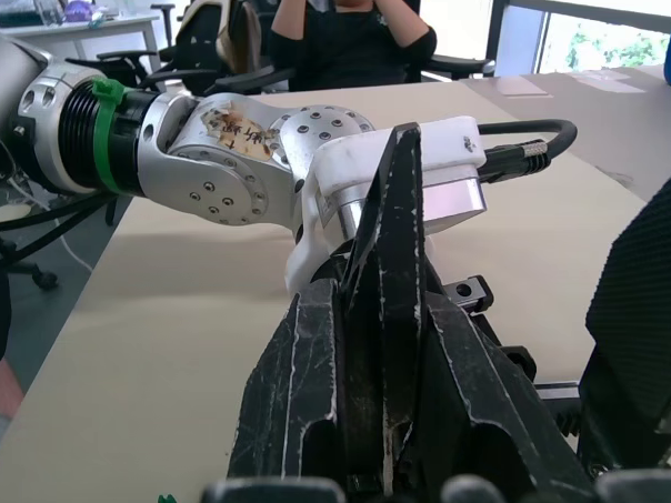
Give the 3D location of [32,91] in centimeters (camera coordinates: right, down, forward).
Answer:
(-14.5, -7.7, 20.8)

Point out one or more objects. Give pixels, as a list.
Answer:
- seated person [353,34]

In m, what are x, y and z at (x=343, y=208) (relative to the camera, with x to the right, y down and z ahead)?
(0.003, -0.013, 0.125)

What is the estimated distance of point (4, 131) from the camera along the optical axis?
0.21 meters

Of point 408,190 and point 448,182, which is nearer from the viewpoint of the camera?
point 408,190

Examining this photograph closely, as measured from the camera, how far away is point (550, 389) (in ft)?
0.36

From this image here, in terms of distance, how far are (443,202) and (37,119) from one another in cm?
19.6

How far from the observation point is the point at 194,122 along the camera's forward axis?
20.7 centimetres

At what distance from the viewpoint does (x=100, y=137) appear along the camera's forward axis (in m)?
0.20

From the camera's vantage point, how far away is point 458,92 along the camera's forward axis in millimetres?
567

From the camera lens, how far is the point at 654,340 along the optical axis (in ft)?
0.23

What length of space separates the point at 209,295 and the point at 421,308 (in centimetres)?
19.4

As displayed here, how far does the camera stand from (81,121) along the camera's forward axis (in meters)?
0.21

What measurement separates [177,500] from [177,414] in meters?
0.04

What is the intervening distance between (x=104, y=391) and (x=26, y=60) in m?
0.17

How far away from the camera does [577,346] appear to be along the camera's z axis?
199 millimetres

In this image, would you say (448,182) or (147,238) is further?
(147,238)

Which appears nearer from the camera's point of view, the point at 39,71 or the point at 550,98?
the point at 39,71
